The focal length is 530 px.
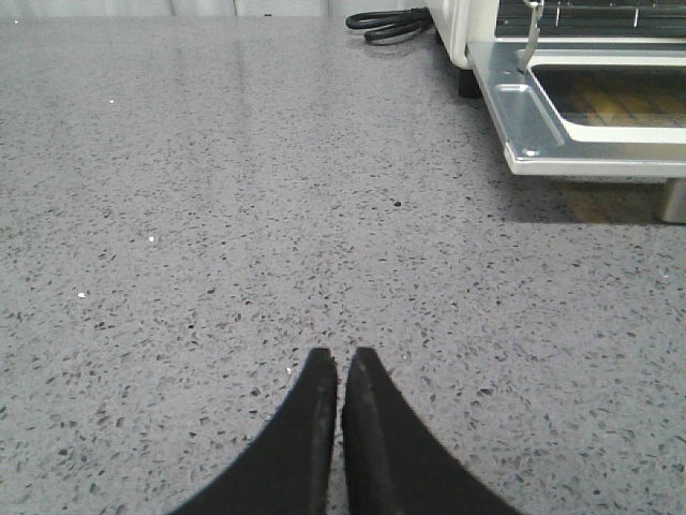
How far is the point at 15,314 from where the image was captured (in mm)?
201

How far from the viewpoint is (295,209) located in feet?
0.85

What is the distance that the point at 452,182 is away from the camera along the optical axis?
10.98 inches

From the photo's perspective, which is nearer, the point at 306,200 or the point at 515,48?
the point at 306,200

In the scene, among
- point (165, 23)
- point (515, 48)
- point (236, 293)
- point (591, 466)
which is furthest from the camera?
point (165, 23)

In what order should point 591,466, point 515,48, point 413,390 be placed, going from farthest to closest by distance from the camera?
1. point 515,48
2. point 413,390
3. point 591,466

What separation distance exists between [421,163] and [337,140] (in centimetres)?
5.9

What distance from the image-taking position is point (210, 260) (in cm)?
22.7

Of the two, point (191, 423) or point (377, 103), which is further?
point (377, 103)

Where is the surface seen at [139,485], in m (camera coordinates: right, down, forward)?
(-0.055, 0.067, 0.144)

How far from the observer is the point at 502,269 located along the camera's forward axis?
218 millimetres

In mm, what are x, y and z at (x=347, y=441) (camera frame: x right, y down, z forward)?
(1, 39, 100)

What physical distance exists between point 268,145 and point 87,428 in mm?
201

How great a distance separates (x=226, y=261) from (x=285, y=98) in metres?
0.20

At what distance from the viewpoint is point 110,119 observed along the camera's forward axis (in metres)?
0.36

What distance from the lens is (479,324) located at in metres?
0.19

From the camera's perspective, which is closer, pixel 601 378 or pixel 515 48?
pixel 601 378

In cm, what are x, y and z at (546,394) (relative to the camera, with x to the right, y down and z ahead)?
(6.3, 4.9, 16.6)

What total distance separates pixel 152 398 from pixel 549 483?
0.12 metres

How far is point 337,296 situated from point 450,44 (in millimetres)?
227

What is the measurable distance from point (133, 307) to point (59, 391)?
4.1 centimetres

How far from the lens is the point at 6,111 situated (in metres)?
0.38

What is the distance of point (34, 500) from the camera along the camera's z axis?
0.14 metres
